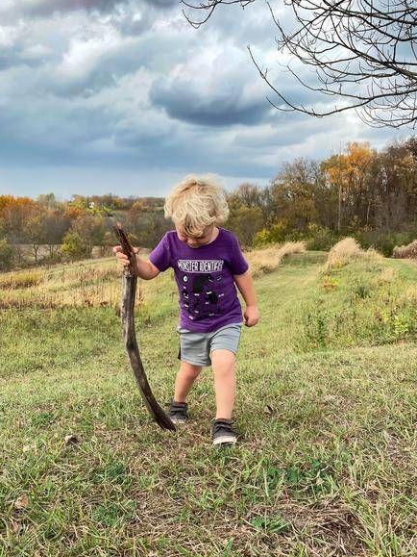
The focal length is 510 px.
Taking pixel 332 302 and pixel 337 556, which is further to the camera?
pixel 332 302

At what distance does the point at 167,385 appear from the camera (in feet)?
15.1

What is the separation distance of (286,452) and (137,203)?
46.0 m

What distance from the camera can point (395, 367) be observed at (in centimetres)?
446

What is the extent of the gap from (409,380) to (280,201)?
45.0m

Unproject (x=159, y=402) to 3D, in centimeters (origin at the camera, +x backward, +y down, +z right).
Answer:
(-389, 94, -37)

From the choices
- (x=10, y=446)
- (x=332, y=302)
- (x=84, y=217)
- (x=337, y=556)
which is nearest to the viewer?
(x=337, y=556)

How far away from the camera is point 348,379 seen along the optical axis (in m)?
4.12

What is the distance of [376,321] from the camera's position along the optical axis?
9.49 m

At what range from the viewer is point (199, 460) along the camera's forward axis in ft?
8.82

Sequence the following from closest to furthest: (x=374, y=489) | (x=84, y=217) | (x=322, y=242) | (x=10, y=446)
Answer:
(x=374, y=489) < (x=10, y=446) < (x=322, y=242) < (x=84, y=217)

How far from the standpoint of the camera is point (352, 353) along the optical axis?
5845 millimetres

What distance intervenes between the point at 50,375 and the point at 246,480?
6298 millimetres

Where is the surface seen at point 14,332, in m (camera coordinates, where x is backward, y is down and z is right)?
(-11.60, 1.22, -4.37)

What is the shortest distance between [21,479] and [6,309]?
1180cm

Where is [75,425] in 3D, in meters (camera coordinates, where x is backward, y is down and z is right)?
(-3.24, 0.93, -0.84)

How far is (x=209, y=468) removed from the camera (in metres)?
2.58

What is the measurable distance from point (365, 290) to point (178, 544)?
37.9 feet

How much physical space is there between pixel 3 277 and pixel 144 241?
47.0 ft

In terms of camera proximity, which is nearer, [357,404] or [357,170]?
[357,404]

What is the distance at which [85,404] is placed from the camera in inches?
147

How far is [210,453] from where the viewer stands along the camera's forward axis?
8.97 feet

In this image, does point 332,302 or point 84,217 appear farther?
point 84,217
